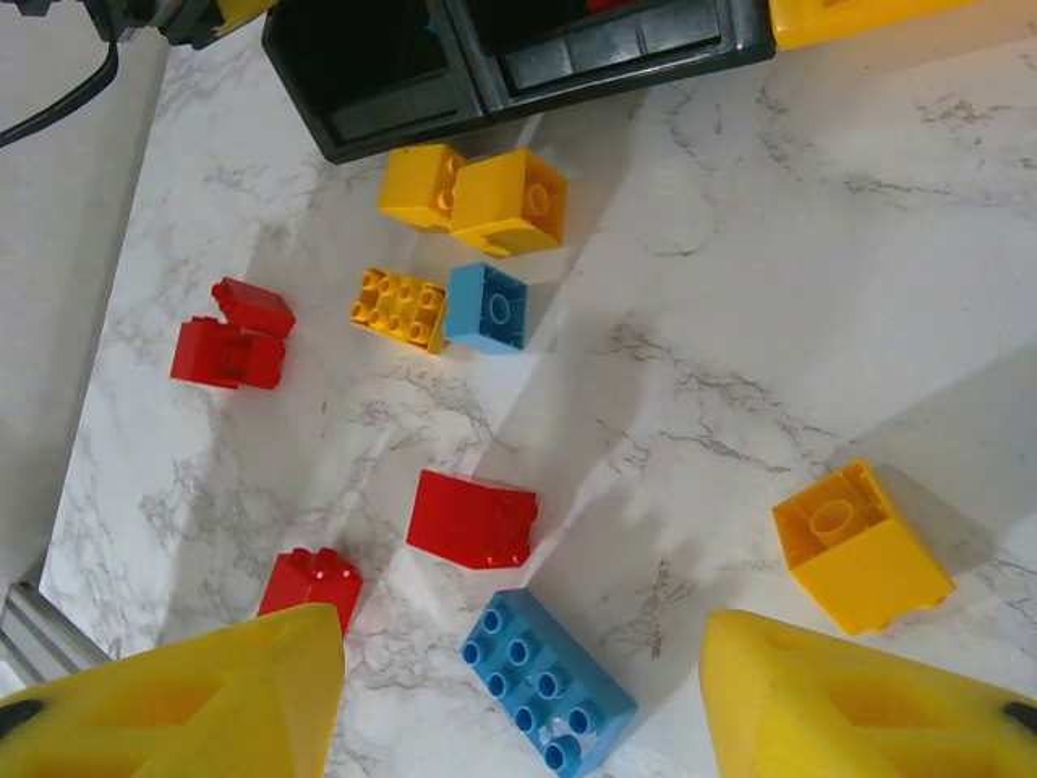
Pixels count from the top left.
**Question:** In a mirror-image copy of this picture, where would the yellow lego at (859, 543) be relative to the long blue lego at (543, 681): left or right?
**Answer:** left

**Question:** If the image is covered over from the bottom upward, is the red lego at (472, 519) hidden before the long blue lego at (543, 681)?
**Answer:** no

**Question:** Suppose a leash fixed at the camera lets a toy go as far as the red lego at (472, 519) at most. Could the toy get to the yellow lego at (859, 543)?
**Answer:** yes

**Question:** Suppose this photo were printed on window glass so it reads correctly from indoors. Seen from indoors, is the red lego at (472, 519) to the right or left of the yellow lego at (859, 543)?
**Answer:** left

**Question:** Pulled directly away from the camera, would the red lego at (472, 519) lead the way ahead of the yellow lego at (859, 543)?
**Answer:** yes

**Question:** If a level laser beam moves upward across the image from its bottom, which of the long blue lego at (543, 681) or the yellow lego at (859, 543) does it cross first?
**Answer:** the long blue lego

